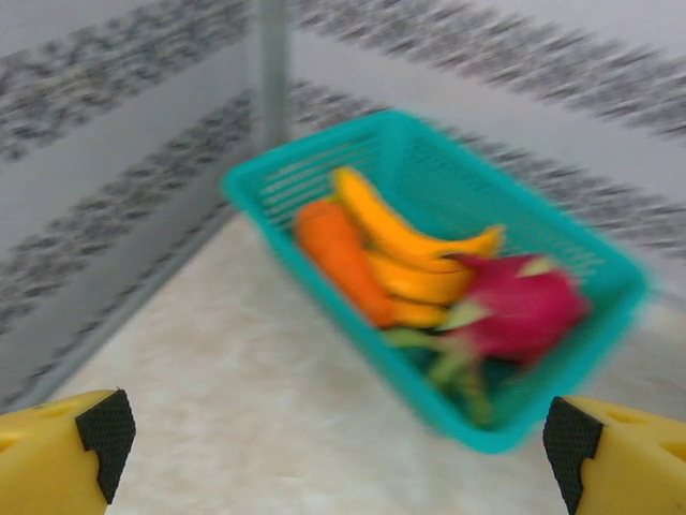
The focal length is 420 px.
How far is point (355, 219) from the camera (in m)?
0.47
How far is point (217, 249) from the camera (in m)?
0.50
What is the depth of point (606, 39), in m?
0.39
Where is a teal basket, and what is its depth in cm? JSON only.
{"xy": [442, 187], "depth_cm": 51.8}
